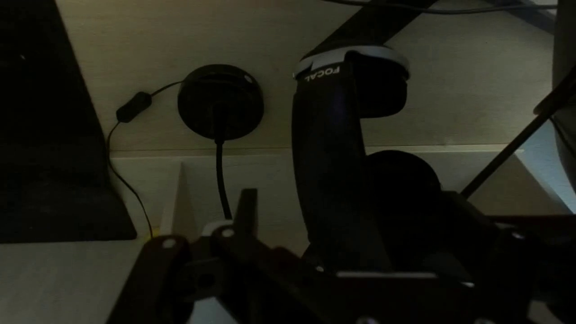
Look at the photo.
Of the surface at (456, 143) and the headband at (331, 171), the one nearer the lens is the headband at (331, 171).
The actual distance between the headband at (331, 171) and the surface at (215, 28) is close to 27 cm.
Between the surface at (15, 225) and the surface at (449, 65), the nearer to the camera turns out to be the surface at (449, 65).
